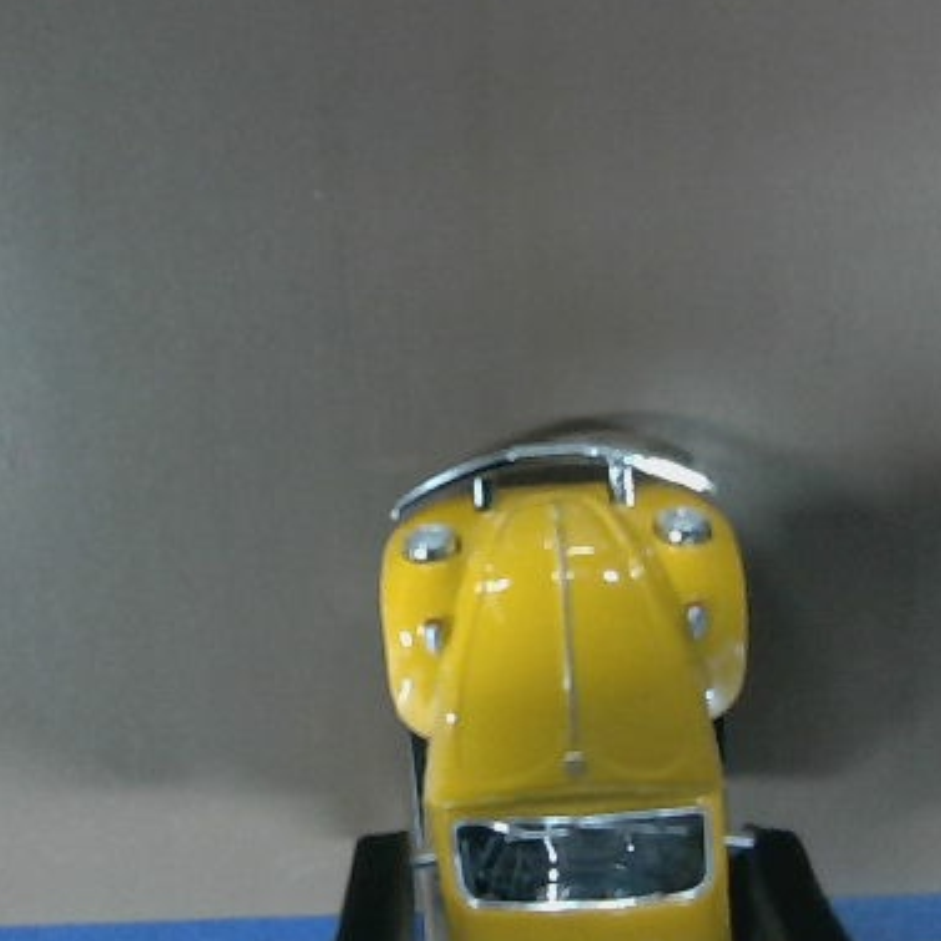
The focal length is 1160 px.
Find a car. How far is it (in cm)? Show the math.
Pixel: (567, 717)
Edges: (418, 765), (722, 765)
Size in pixels = 722 - 418 = 304 px
Actual size ≈ 3.6 cm
Distance from the camera = focal length * actual size / size in pixels = 1160 * 3.6 / 304 = 13.7 cm
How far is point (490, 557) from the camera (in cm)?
14.3
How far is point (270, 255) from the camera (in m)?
0.16
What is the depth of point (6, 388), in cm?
16.5
